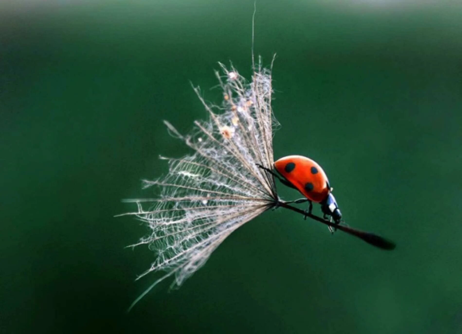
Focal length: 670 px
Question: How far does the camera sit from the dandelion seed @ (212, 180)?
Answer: about 6.1 centimetres

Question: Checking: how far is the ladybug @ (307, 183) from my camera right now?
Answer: about 6.0 centimetres

